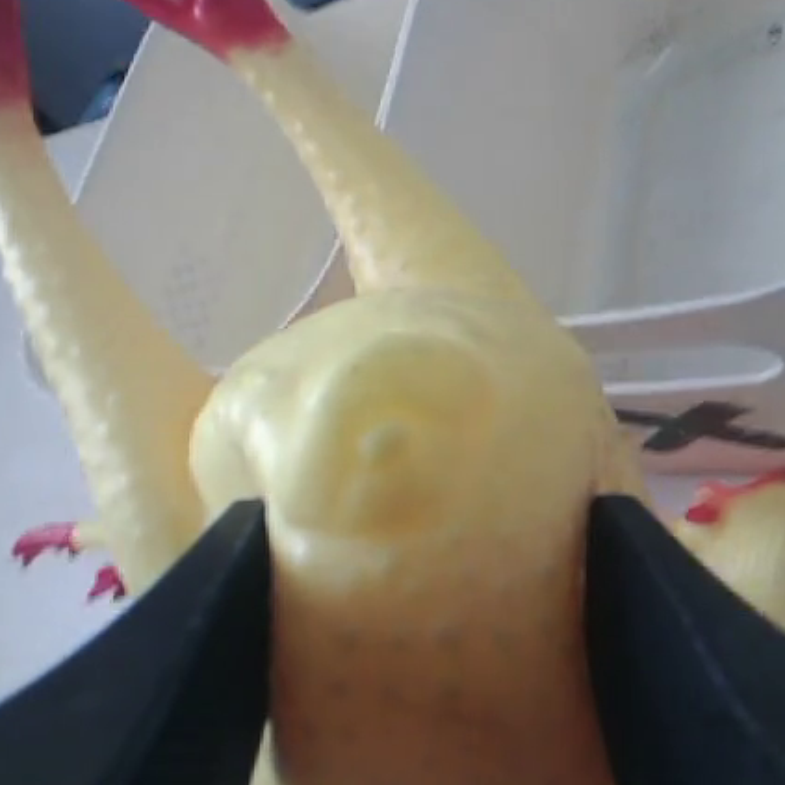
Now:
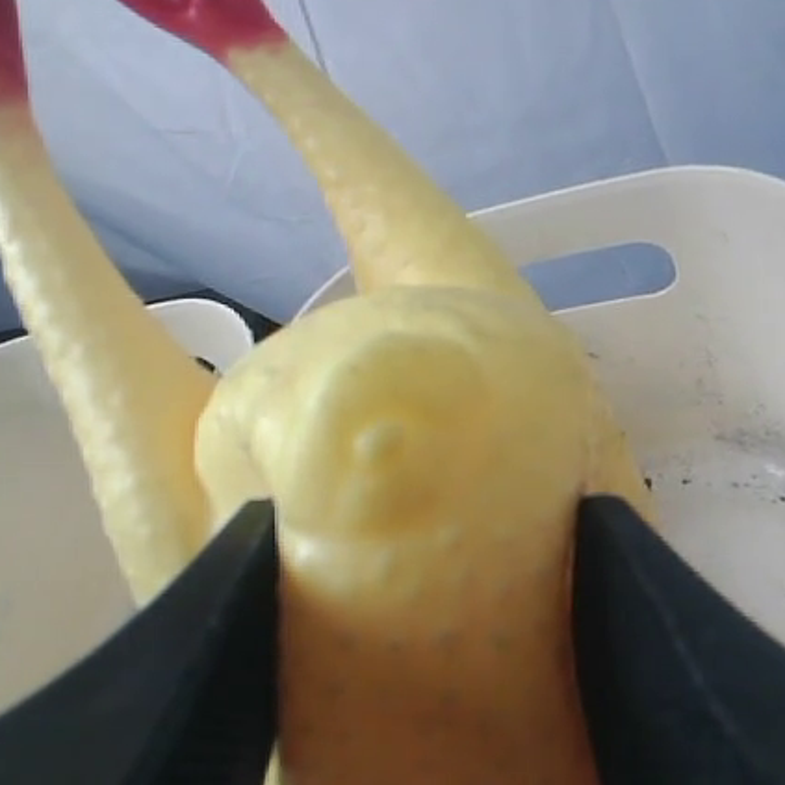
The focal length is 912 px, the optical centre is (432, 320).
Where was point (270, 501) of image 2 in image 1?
moved
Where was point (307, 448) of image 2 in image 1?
moved
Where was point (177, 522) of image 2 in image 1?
moved
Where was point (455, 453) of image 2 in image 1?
moved
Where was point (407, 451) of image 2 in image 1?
moved
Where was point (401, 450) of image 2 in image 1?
moved
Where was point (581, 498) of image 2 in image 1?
on the gripper
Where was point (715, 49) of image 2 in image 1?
out of view
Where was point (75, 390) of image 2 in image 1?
moved
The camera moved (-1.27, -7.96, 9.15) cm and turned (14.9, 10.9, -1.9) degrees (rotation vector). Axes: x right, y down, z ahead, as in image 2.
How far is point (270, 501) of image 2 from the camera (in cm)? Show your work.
Match in image 1: it moved, so can't triangulate
Depth by eye ≈ 11.4 cm
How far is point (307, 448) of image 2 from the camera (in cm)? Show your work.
Match in image 1: it moved, so can't triangulate
Depth by eye ≈ 10.0 cm
